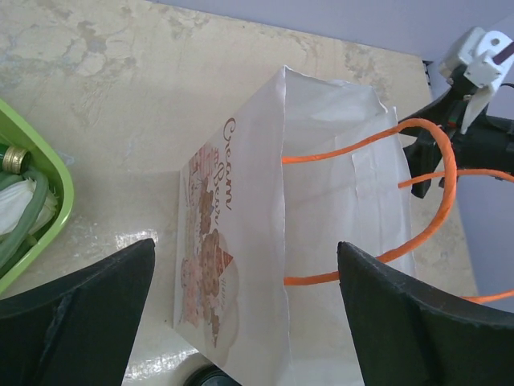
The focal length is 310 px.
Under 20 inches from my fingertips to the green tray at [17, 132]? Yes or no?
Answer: yes
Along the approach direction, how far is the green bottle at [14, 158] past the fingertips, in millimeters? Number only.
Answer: 159
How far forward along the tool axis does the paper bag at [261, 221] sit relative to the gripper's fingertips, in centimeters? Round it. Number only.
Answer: 4
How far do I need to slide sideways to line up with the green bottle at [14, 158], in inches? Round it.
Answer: 10 left
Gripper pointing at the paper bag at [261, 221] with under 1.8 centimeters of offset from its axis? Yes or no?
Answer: no
